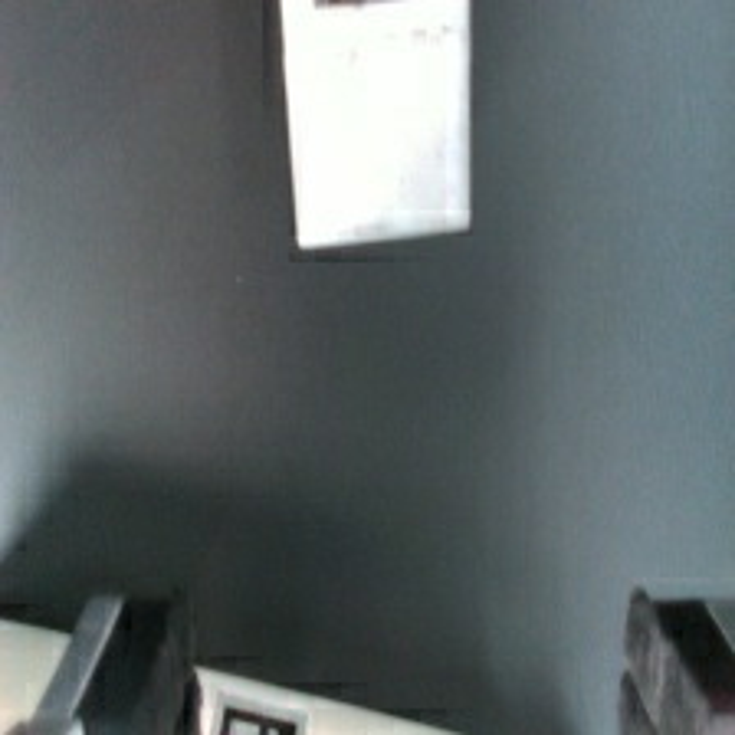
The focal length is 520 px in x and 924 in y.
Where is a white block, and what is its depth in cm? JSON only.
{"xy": [378, 126], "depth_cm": 8.8}
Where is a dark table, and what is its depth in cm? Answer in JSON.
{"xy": [493, 428], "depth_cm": 13.3}
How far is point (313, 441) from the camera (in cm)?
13.2
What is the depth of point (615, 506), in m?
0.14
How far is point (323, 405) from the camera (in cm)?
13.0
